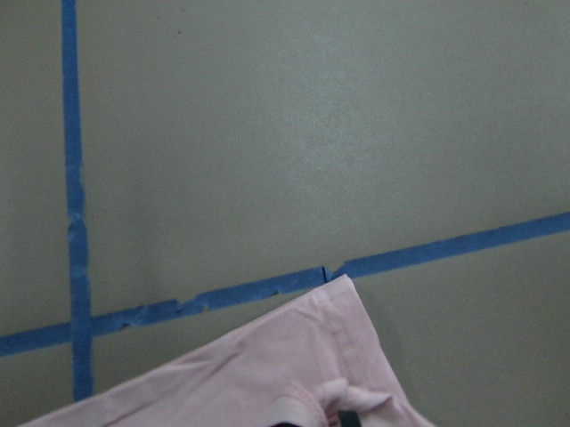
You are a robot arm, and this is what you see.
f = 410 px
[INFO] the surface at column 192, row 375 distance to camera (inches): 7.7
[INFO] viewer distance to the surface at column 500, row 33 (inches): 11.4
[INFO] closer: the surface at column 306, row 329 or the surface at column 389, row 125: surface at column 306, row 329
[INFO] distance from camera to the surface at column 518, row 398 (inches): 7.7
[INFO] the surface at column 46, row 259 camera range (inches): 8.5
[INFO] the surface at column 339, row 231 depth (inches): 9.0
[INFO] distance the surface at column 500, row 33 to the surface at column 339, row 231 (inches): 7.6
